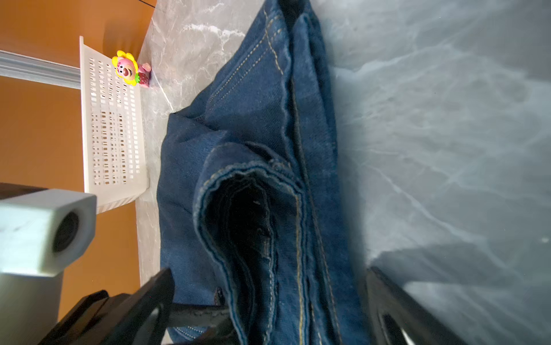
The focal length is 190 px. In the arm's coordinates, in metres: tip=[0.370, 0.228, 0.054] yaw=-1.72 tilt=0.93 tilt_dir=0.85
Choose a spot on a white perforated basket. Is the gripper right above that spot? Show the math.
White perforated basket: at (113, 152)
Spot straight below the gripper: (286, 266)
Error right in the image ≈ -0.428 m
Error up in the image ≈ 0.072 m
Image right, in the arm's axes = (cos(yaw), sin(yaw)) = (cos(-1.72), sin(-1.72)) = (-0.149, -0.989)
Image up, in the arm's axes = (-sin(yaw), cos(yaw)) = (0.989, -0.149)
Move = error right * image right + error up * image up = -0.428 * (-0.149, -0.989) + 0.072 * (0.989, -0.149) = (0.135, 0.413) m
Target = tip + move = (0.370, 0.228) + (0.135, 0.413) = (0.505, 0.641) m
Length of the move = sqrt(0.135^2 + 0.413^2) = 0.435 m
Lined up (within 0.02 m)? 0.435 >= 0.02, so no
